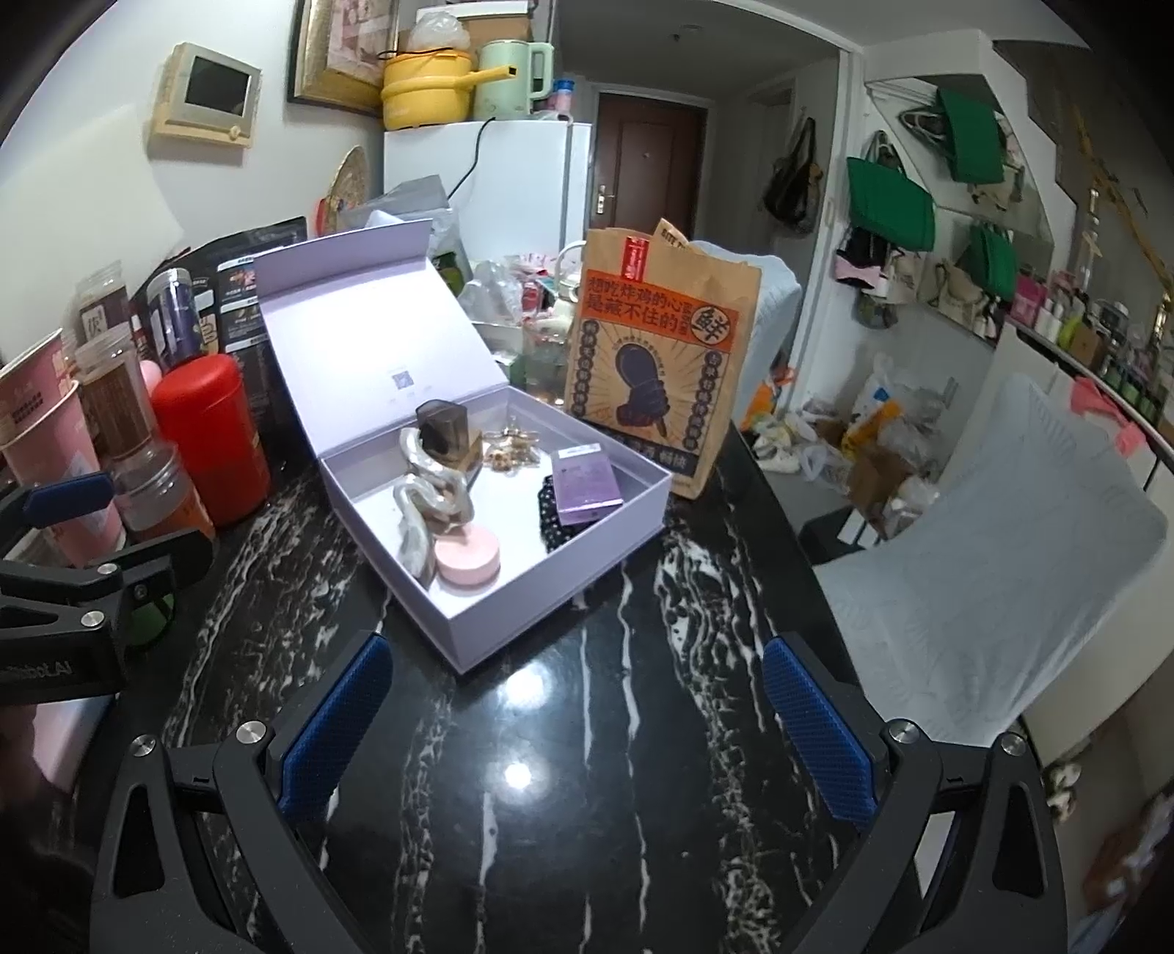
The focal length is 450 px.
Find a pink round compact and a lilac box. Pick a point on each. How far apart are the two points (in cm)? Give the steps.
Pink round compact: at (467, 551), depth ≈ 33.0 cm
Lilac box: at (368, 332), depth ≈ 41.7 cm
Gap in the image plane ≈ 25.6 cm
Depth gap = 41.7 - 33.0 = 8.7 cm
Straight-line distance = √(gap in the image plane² + depth gap²) = √(25.6² + 8.7²) = 27.0 cm
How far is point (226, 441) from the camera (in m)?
0.320
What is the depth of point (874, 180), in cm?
114.4
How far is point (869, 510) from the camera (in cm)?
153.3
